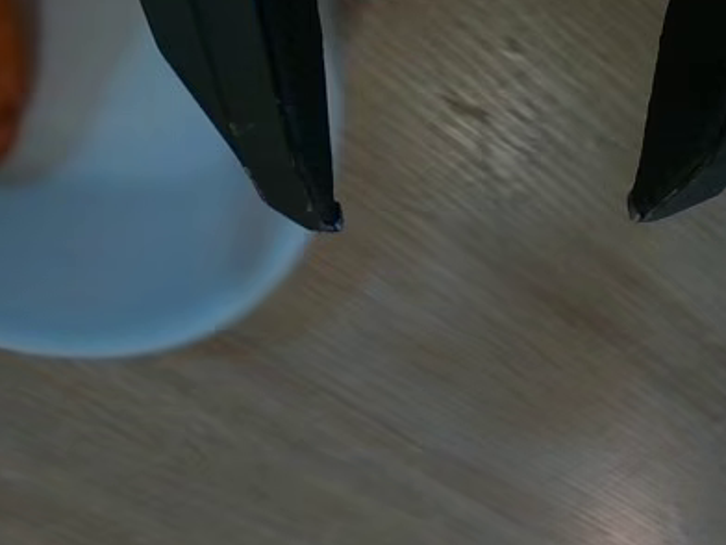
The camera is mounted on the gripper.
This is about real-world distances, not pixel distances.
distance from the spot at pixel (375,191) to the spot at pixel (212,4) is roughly 12.6 centimetres
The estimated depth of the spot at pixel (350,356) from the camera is 23.5 centimetres.
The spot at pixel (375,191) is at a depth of 19.5 centimetres.
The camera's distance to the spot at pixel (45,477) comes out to 31.5 centimetres.
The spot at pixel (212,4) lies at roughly 7.0 centimetres from the camera.
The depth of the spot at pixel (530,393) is 22.9 centimetres.
